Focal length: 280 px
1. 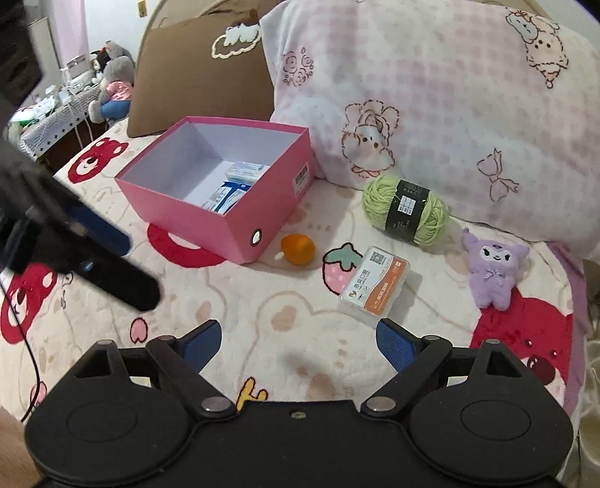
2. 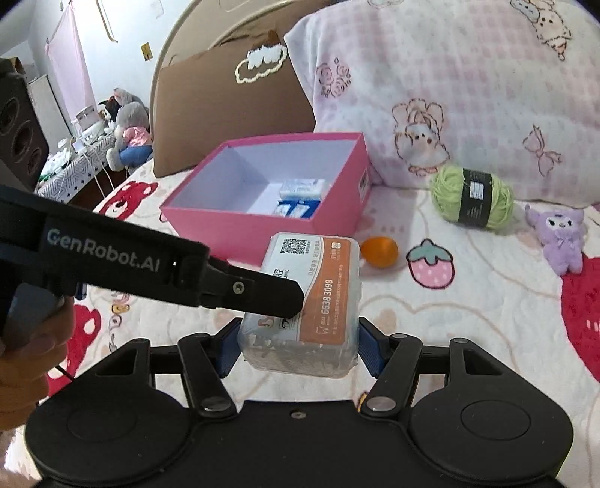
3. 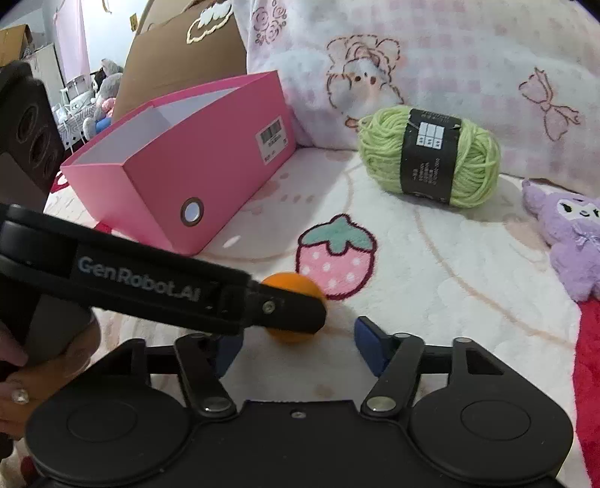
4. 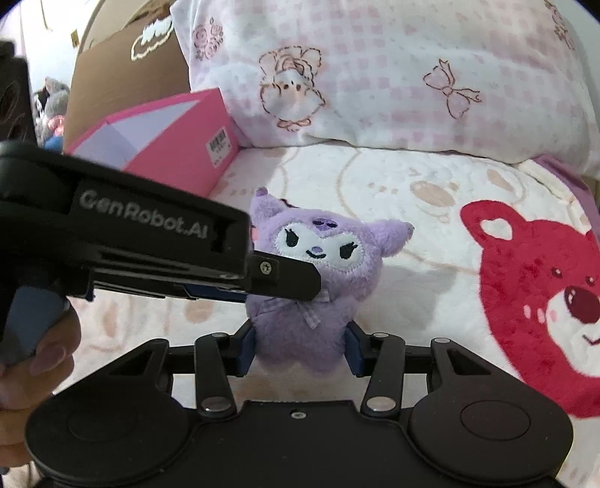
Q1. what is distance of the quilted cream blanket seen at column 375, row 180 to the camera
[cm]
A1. 28.9

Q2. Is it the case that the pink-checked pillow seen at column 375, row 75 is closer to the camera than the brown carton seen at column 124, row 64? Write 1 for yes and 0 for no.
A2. 1

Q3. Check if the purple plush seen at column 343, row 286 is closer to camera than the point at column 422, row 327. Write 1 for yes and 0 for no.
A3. 1

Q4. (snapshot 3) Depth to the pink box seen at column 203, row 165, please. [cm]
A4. 22.0

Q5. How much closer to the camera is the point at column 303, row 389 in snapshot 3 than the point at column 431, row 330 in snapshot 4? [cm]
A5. 3.7

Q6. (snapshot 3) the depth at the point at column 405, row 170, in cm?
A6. 19.5

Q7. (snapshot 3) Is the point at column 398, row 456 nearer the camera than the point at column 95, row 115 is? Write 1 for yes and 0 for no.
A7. 1

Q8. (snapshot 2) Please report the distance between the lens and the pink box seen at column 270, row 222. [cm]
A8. 31.5

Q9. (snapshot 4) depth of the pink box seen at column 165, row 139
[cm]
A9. 24.8

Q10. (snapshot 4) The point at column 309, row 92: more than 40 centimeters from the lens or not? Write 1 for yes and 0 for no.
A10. 0

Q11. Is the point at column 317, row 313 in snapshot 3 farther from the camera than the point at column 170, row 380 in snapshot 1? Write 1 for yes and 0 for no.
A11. 1

